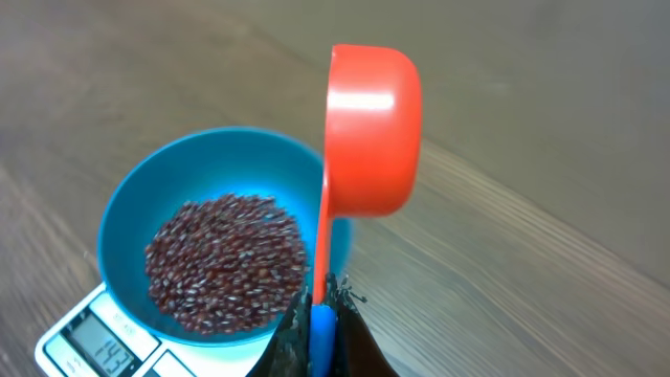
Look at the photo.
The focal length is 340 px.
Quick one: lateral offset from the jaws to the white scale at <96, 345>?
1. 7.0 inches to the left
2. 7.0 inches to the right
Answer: 1
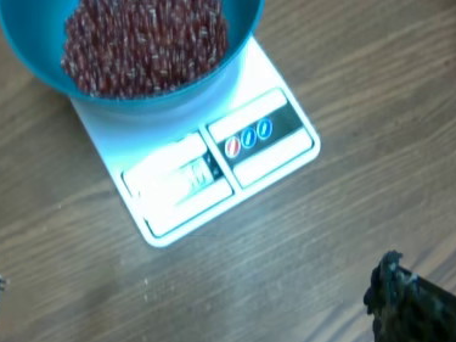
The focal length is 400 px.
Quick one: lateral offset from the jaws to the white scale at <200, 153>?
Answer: 0.3 inches to the right
